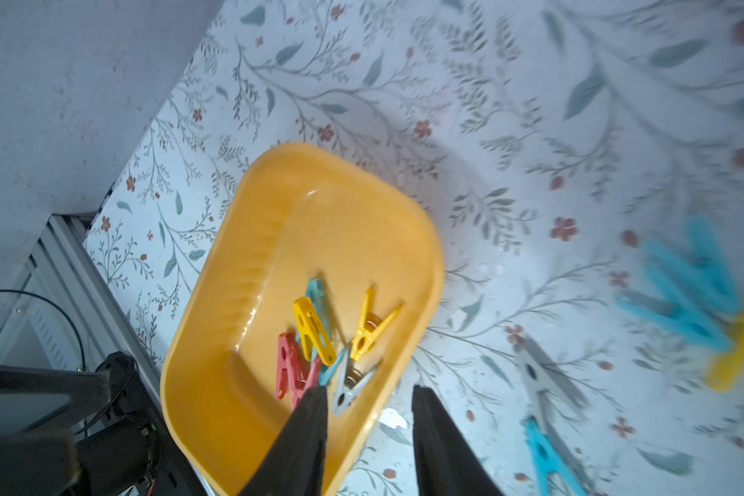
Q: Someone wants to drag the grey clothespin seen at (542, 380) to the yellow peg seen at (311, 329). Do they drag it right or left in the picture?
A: Left
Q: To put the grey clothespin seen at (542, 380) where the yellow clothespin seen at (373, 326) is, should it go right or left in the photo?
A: Left
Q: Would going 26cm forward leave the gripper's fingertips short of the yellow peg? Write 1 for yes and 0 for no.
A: 0
